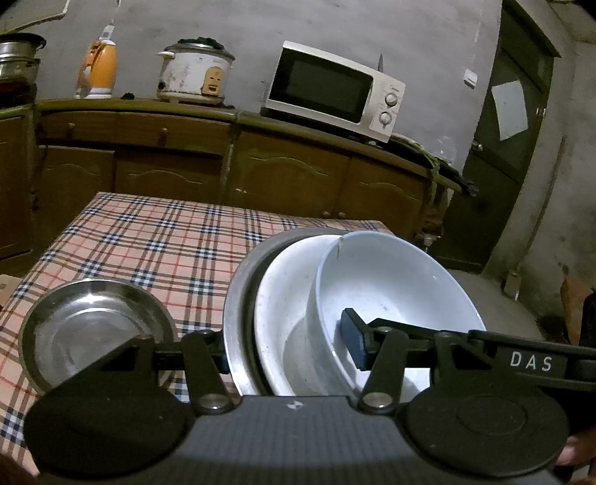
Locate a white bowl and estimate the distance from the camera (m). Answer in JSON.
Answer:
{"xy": [394, 282], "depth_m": 0.181}

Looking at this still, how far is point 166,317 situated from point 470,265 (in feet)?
7.50

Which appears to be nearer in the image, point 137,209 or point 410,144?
point 137,209

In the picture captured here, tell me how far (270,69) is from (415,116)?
2.558ft

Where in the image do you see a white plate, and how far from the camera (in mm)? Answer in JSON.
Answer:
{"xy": [282, 299], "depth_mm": 125}

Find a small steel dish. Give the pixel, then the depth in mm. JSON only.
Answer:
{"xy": [93, 328], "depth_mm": 277}

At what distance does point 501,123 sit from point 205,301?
83.40 inches

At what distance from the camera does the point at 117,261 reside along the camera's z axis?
16.03 inches

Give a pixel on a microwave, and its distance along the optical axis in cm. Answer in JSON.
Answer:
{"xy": [335, 90], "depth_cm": 79.9}

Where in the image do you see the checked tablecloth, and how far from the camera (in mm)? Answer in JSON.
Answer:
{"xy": [149, 239], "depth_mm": 493}

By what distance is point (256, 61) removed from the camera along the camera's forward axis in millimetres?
1024

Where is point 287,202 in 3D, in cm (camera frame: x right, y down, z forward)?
(-3.4, -16.9, 88.6)

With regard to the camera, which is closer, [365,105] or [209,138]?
[209,138]

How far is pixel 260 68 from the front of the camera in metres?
1.04

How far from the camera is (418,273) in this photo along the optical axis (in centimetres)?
17.7

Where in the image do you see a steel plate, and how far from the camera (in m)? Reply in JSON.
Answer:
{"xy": [238, 299], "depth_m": 0.110}

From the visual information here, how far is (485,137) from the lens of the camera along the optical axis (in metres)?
1.43

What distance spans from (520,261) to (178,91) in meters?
2.67

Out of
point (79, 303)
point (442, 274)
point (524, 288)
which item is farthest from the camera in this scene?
point (524, 288)

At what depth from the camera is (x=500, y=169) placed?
158.4 cm

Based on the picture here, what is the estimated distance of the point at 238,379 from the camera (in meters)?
0.09

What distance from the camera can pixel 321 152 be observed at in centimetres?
82.7

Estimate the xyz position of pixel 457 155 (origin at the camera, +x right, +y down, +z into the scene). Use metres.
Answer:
(0.957, -0.595, 1.402)
